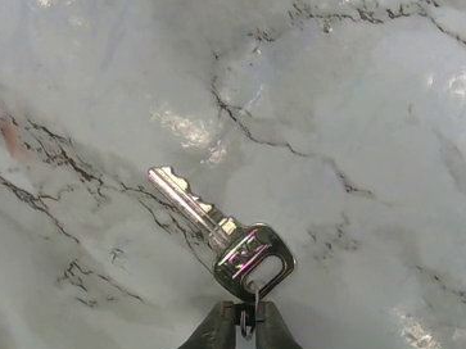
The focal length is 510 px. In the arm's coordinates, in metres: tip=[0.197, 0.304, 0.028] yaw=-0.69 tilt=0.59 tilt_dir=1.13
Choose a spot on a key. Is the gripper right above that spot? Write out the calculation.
Key: pixel (240, 244)
Spot straight below the gripper: (253, 295)
Offset right in the image ≈ -0.003 m
Offset up in the image ≈ 0.017 m
Image right, in the arm's axes = (cos(yaw), sin(yaw)) = (cos(-0.69), sin(-0.69)) = (0.771, -0.637)
Image up, in the arm's axes = (-sin(yaw), cos(yaw)) = (0.637, 0.771)
Move = offset right × image right + offset up × image up = -0.003 × (0.771, -0.637) + 0.017 × (0.637, 0.771) = (0.009, 0.015) m
New position = tip + move = (0.197, 0.304) + (0.009, 0.015) = (0.206, 0.319) m
Distance to move = √(0.009² + 0.015²) = 0.017 m
Lined up (within 0.02 m)? 0.017 < 0.02, so yes
